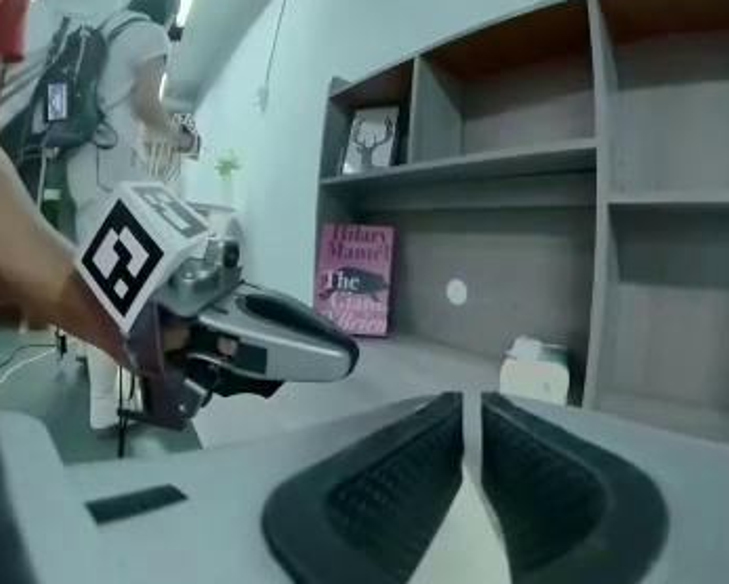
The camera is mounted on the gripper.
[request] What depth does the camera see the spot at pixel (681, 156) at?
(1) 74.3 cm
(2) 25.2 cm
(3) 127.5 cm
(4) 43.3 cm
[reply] (2)
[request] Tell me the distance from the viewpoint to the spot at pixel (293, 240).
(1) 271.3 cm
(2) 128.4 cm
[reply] (2)
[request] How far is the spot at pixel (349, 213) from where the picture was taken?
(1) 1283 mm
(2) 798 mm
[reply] (2)
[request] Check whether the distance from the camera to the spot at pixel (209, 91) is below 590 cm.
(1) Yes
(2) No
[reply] (1)
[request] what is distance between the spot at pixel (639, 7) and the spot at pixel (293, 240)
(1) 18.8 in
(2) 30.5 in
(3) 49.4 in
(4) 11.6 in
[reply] (3)
